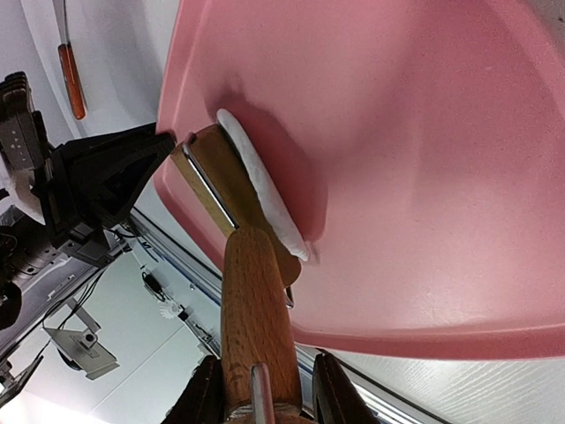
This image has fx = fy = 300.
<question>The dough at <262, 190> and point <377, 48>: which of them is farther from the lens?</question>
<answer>the dough at <262, 190></answer>
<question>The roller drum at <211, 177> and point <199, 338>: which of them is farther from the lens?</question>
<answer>point <199, 338></answer>
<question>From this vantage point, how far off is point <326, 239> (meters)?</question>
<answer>~0.17 meters</answer>
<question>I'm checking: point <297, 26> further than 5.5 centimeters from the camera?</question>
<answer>yes</answer>
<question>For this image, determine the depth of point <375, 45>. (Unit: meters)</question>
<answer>~0.08 meters</answer>
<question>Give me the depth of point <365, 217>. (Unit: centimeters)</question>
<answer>~14 centimeters</answer>
